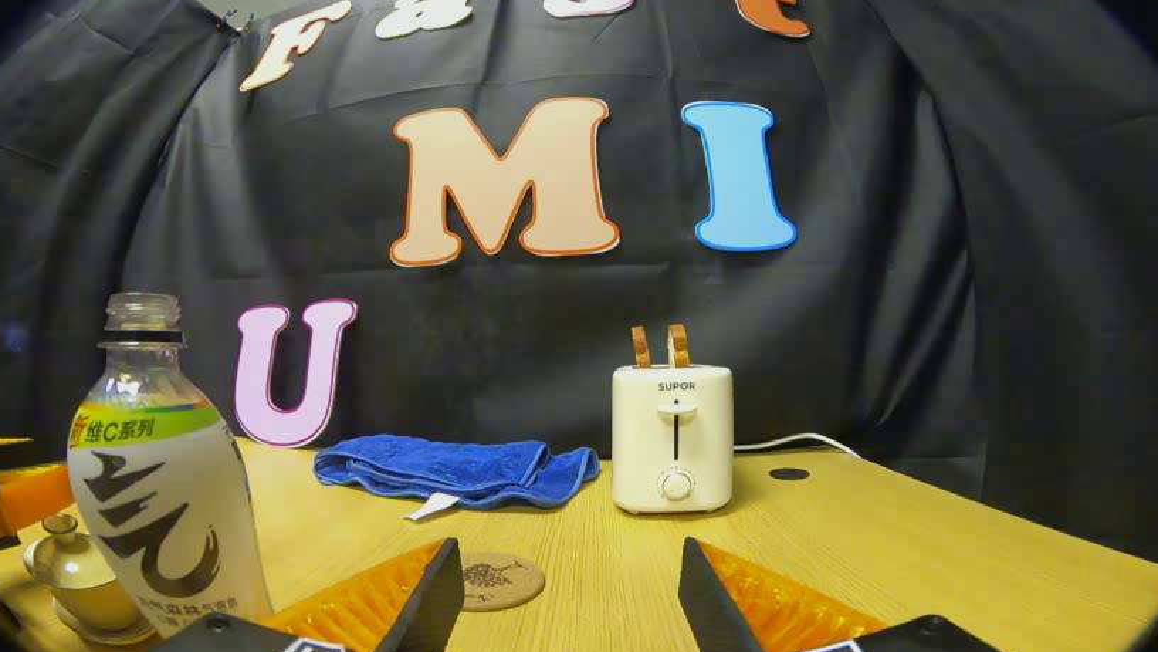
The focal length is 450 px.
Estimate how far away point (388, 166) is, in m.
0.702
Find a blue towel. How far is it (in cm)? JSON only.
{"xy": [405, 466], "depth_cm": 55.5}
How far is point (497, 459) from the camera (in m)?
0.602
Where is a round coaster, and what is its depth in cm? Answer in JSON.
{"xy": [505, 580], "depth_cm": 31.0}
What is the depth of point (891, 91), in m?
0.581
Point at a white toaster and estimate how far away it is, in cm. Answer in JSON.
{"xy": [670, 402], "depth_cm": 43.0}
